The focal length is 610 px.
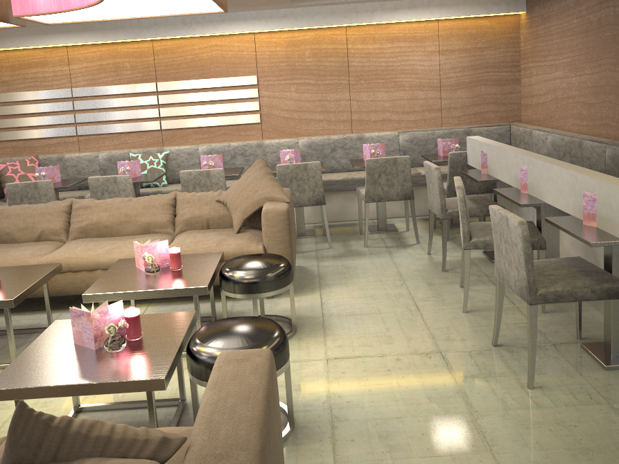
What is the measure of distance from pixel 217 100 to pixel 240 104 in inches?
10.1

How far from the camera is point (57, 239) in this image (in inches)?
178

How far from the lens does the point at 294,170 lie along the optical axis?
201 inches

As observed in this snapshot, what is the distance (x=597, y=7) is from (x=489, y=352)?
304 centimetres

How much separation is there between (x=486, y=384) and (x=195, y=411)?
1.31 metres

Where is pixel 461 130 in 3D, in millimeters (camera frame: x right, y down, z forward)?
(1595, -1061, 6351)

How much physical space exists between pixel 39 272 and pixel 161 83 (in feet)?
10.6

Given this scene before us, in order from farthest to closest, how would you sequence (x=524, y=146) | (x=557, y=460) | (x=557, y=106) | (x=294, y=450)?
(x=524, y=146), (x=557, y=106), (x=294, y=450), (x=557, y=460)

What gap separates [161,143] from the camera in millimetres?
6519

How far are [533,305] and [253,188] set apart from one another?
2160 millimetres

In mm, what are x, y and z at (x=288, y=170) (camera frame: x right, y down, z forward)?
(-180, -519, 5096)

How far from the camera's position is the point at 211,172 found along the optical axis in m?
5.10

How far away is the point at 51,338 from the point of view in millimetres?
2675

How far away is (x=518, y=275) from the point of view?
2824 millimetres

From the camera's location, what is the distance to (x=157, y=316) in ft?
9.34

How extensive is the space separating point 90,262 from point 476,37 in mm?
4496

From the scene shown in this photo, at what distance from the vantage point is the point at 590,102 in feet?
16.1

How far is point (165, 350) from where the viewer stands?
247 cm

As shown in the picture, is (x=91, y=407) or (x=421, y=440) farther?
(x=91, y=407)

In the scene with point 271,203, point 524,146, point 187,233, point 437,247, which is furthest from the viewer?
point 524,146

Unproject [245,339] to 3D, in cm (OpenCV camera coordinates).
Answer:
(-25, 42, 246)

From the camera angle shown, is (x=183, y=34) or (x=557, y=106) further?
(x=183, y=34)

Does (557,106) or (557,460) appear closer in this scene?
(557,460)
